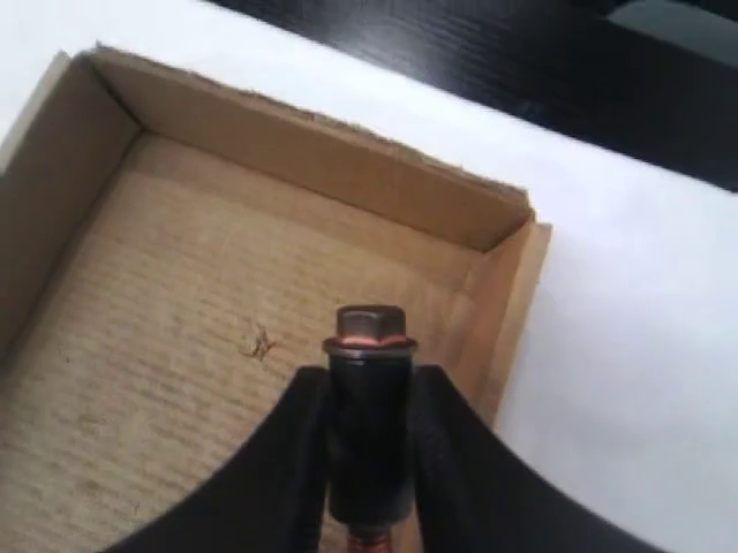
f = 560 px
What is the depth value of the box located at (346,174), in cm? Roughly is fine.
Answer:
The box located at (346,174) sits about 19 cm away.
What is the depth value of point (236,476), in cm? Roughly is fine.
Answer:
Point (236,476) sits about 8 cm away.
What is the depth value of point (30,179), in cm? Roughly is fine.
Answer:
Point (30,179) sits about 18 cm away.
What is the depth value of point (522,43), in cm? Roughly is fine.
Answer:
Point (522,43) sits about 23 cm away.
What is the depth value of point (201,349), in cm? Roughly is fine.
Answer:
Point (201,349) sits about 20 cm away.
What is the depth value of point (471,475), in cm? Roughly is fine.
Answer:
Point (471,475) sits about 8 cm away.
